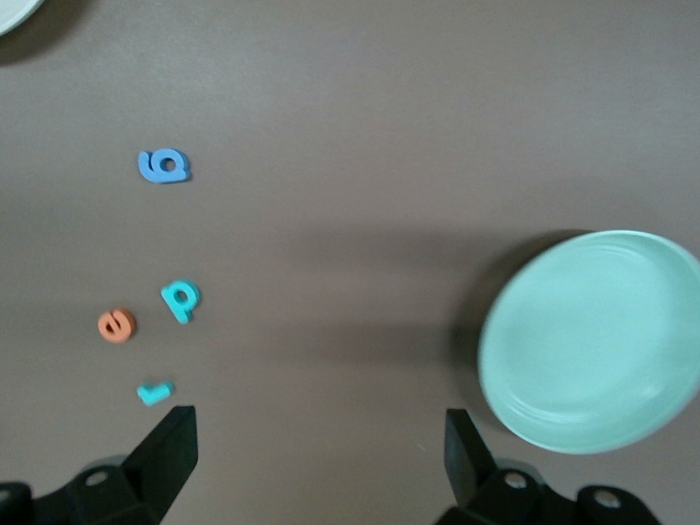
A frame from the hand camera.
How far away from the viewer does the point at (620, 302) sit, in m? I'd say 0.355 meters.
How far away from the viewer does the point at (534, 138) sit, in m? I'd say 0.323 meters.
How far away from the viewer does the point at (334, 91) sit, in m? I'd say 0.308 meters.
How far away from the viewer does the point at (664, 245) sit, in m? I'd say 0.325 meters.
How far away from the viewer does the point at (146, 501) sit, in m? I'd say 0.114 meters.
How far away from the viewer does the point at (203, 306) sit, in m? I'd say 0.345 meters.
